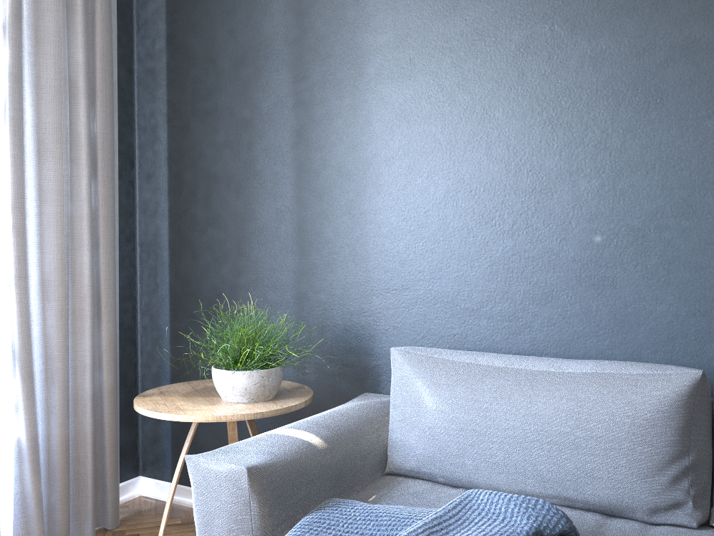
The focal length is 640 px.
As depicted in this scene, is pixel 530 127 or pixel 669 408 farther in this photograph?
pixel 530 127

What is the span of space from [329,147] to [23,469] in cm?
157

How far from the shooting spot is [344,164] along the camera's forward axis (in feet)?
7.72

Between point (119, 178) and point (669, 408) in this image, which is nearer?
point (669, 408)

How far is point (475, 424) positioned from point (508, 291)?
0.53 m

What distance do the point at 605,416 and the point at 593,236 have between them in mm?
599

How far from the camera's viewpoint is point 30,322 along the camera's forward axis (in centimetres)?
218

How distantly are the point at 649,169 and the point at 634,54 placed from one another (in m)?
0.34

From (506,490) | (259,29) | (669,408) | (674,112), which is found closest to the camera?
(669,408)

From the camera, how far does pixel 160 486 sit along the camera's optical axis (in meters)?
2.82

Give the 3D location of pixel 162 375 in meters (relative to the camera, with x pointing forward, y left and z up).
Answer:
(2.81, 0.86, -0.48)

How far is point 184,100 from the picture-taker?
2.72m

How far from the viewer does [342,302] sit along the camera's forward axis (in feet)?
7.77

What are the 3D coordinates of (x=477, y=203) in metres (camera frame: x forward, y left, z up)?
(2.12, -0.40, 0.22)

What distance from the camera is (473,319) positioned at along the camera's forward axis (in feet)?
6.98

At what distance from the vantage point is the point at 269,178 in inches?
99.1

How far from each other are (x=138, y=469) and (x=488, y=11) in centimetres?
240

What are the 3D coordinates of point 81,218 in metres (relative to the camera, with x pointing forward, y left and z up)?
(2.37, 1.03, 0.18)

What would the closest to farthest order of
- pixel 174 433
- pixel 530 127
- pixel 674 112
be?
1. pixel 674 112
2. pixel 530 127
3. pixel 174 433

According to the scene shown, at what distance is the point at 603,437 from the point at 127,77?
242 cm

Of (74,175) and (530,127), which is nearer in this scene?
(530,127)

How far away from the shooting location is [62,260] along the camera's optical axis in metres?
2.29

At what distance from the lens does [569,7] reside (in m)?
1.97
